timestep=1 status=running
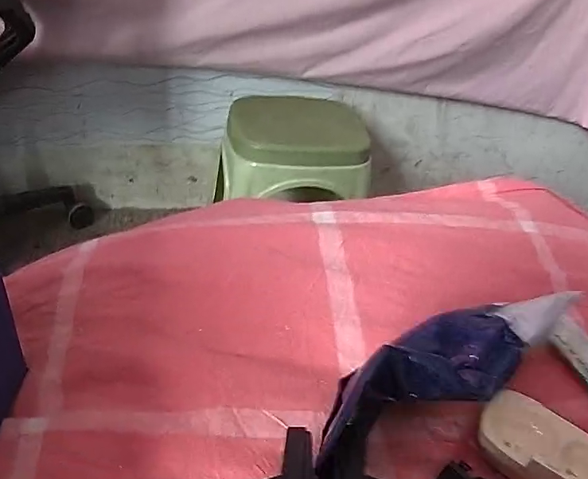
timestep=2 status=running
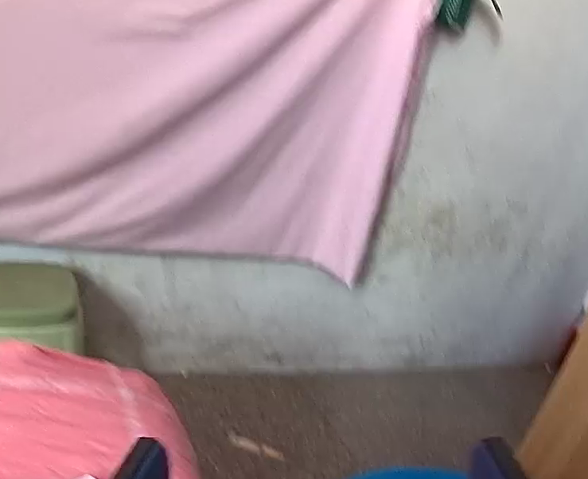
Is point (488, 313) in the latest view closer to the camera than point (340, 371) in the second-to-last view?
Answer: No
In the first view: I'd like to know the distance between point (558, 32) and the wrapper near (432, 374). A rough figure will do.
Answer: 99cm
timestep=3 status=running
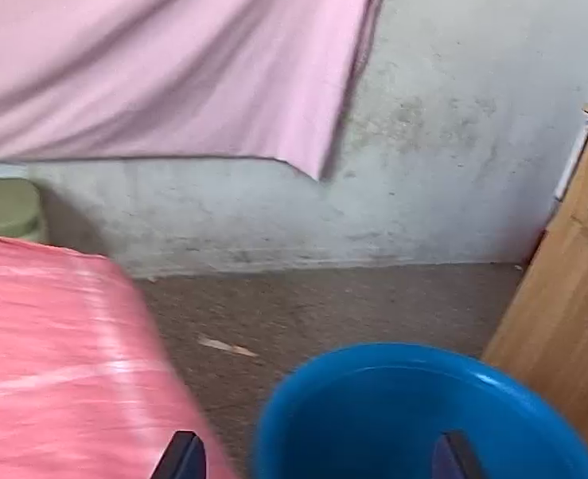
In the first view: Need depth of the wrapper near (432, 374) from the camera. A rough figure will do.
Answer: 13cm
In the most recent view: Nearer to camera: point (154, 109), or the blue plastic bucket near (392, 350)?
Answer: The blue plastic bucket near (392, 350)
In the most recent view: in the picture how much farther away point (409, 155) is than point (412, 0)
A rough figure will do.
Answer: 26cm
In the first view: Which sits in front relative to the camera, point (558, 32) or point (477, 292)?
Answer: Point (477, 292)
